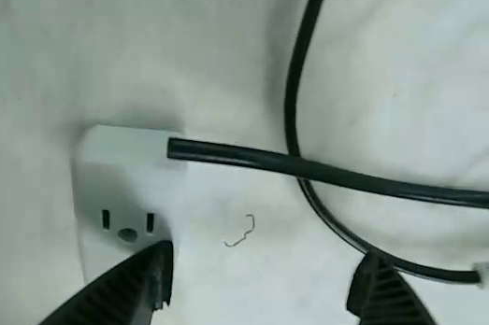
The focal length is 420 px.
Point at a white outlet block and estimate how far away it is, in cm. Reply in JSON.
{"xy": [128, 186], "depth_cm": 12.2}
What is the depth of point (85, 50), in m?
0.109
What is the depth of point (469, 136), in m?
0.111
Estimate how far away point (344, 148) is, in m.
0.115
